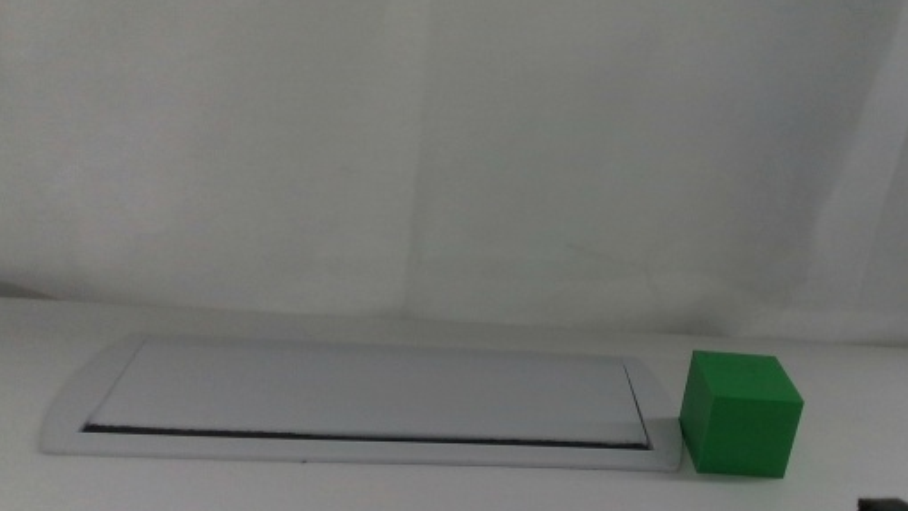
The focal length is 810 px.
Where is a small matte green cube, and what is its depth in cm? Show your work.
Position in the image: (743, 403)
Edge pixels: (736, 473), (745, 354)
Size in the image = √((745 − 736)² + (473 − 354)²) = 119 px
True size ≈ 6.6 cm
Depth = focal length × true size ÷ size in the image = 810 × 6.6 ÷ 119 = 44.9 cm
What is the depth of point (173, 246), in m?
0.541
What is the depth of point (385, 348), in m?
0.518
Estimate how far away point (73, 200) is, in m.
0.524
